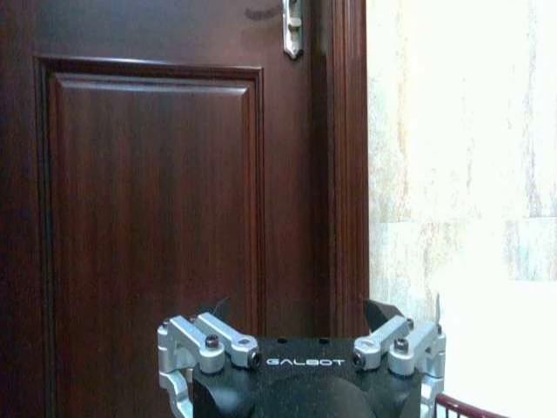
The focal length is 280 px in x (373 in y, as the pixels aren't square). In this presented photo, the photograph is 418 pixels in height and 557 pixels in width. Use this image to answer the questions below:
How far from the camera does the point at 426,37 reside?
0.601 metres

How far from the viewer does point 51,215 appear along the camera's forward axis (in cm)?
56.0

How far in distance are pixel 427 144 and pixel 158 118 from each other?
0.573 m

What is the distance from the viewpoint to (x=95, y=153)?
57.5 cm

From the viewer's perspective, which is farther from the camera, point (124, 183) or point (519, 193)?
point (519, 193)

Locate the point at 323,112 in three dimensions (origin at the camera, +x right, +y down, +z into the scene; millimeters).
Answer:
(83, -152, 586)

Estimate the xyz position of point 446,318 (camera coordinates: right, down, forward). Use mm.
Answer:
(348, 172, 599)

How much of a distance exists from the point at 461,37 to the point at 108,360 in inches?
36.12

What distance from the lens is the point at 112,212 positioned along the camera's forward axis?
58.2 cm

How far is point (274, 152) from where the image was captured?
641 millimetres

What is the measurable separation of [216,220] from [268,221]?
0.116 metres

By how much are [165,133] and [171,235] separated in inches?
6.43

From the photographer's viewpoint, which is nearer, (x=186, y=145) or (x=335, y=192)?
(x=335, y=192)

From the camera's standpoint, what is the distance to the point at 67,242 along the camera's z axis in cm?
56.6

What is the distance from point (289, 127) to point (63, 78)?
46.5cm

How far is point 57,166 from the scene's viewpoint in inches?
22.11

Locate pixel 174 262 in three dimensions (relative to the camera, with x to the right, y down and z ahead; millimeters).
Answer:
(-235, 84, 607)

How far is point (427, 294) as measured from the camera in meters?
0.594

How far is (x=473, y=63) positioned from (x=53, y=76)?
0.880 metres

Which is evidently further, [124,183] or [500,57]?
[500,57]

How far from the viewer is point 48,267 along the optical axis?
55.9cm
